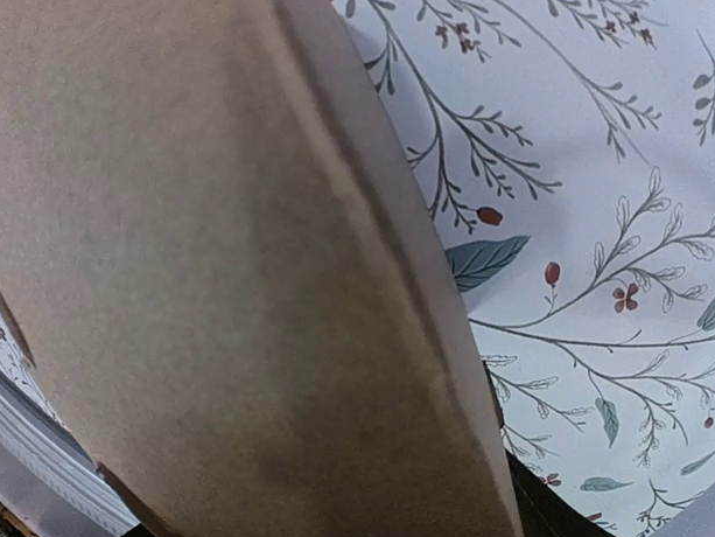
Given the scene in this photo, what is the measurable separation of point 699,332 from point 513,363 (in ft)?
0.277

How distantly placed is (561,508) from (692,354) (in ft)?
0.397

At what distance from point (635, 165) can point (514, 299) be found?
6.4 cm

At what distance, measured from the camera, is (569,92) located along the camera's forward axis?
0.104 m

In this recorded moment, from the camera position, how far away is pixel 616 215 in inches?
4.51

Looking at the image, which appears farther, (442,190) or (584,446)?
(584,446)

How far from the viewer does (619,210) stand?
114mm

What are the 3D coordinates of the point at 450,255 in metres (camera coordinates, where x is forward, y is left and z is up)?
(0.132, -0.031, 0.005)

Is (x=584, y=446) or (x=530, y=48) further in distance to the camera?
(x=584, y=446)

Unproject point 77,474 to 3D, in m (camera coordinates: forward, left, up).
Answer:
(0.270, 0.258, -0.190)

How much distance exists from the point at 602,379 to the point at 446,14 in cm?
14.7

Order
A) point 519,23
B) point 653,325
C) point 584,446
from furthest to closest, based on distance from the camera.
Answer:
point 584,446, point 653,325, point 519,23

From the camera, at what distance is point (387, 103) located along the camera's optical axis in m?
0.117

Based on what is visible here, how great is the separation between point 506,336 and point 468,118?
78mm

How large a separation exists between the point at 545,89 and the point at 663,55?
0.047m

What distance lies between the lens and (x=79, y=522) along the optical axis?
0.329 metres

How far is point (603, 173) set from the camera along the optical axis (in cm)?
11.1

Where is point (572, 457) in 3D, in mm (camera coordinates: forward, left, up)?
(154, -101, -88)

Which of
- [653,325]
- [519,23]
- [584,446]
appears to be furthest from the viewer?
[584,446]

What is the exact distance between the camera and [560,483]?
16.2 cm

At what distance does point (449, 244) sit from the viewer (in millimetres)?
131

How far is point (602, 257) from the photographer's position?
0.121 m
